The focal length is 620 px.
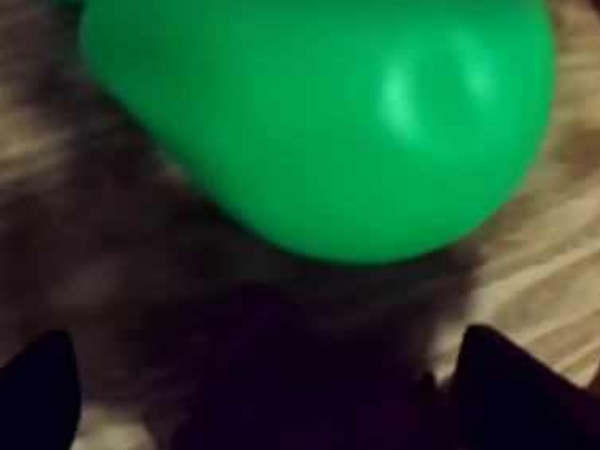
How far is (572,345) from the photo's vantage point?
0.174 meters

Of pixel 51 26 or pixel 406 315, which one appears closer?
pixel 51 26

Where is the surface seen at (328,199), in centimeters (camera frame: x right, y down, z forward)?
(0.4, -0.4, 9.4)

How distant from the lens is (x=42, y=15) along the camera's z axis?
12.4 centimetres

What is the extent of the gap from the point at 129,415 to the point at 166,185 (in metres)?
0.069

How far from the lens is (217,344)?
5.95 inches

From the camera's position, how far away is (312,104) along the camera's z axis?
0.086 m

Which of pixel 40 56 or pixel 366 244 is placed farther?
pixel 40 56

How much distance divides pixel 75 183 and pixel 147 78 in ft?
0.175

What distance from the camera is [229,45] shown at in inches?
3.39

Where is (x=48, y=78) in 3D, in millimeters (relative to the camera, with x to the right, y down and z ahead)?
(-57, -33, 129)

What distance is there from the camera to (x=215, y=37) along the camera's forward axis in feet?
0.285

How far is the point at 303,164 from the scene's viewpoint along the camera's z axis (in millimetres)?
91

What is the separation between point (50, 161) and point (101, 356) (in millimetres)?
54

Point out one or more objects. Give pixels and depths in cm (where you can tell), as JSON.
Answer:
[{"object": "green pear", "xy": [325, 64], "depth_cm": 8.3}, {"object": "grapes", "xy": [301, 414]}]

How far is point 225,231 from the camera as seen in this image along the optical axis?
0.149 meters

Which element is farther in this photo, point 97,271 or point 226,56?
point 97,271

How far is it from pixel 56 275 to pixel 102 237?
16 mm
